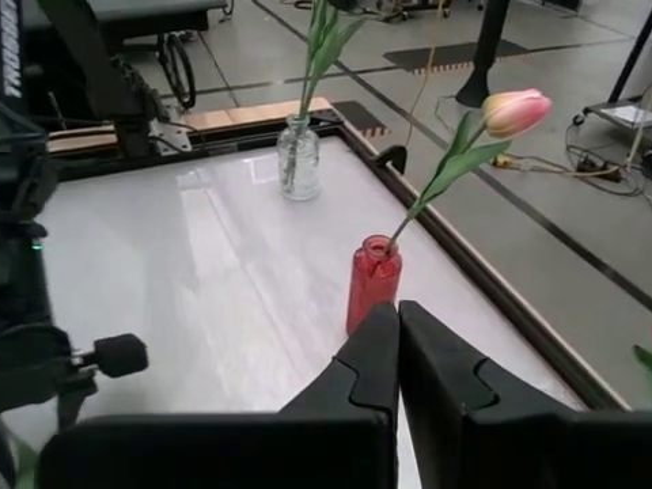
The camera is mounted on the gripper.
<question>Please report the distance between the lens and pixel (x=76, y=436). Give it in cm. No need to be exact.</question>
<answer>4</answer>
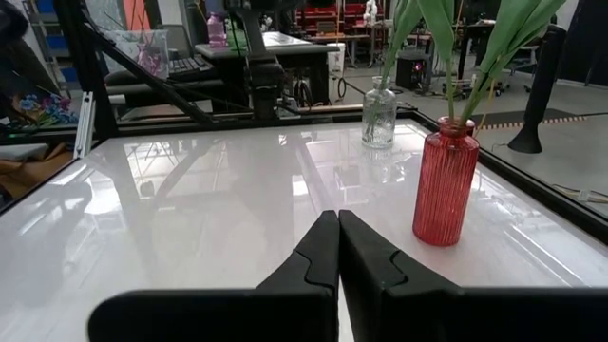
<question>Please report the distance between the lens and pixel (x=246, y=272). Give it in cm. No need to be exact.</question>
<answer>31</answer>
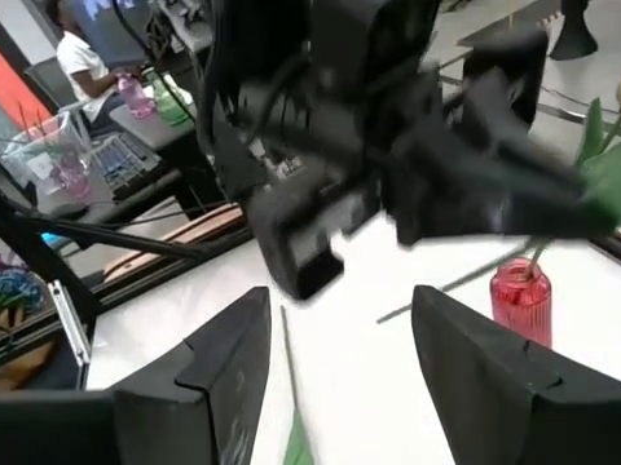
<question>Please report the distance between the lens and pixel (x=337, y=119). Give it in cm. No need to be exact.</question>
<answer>20</answer>
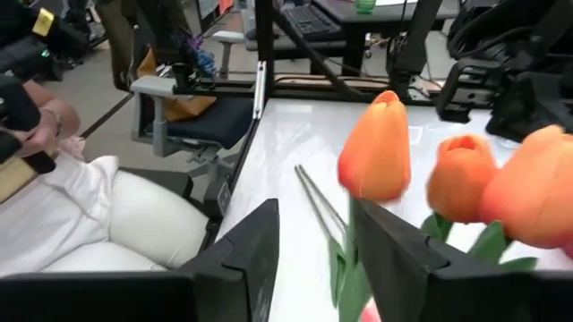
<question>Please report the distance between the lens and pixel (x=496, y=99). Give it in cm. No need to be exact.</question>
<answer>25</answer>
